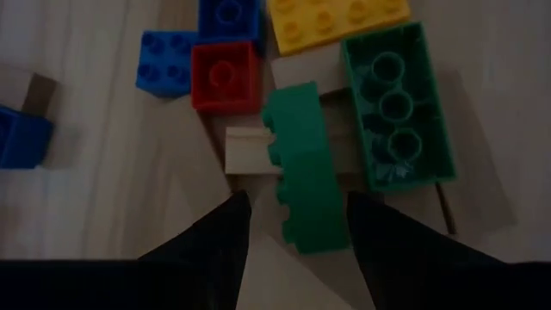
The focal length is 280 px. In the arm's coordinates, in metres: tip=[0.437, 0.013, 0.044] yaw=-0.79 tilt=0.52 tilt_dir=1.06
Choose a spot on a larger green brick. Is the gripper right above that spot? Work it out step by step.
Larger green brick: pixel (408, 160)
Spot straight below the gripper: (303, 206)
Error right in the image ≈ 0.041 m
Error up in the image ≈ 0.017 m
Image right, in the arm's axes = (cos(yaw), sin(yaw)) = (cos(-0.79), sin(-0.79)) = (0.704, -0.710)
Image up, in the arm's axes = (-sin(yaw), cos(yaw)) = (0.710, 0.704)
Move = error right × image right + error up × image up = 0.041 × (0.704, -0.710) + 0.017 × (0.710, 0.704) = (0.041, -0.017) m
New position = tip + move = (0.437, 0.013) + (0.041, -0.017) = (0.478, -0.004) m
Length of the move = √(0.041² + (-0.017)²) = 0.044 m
Lined up (within 0.02 m)? 0.044 ≥ 0.02, so no
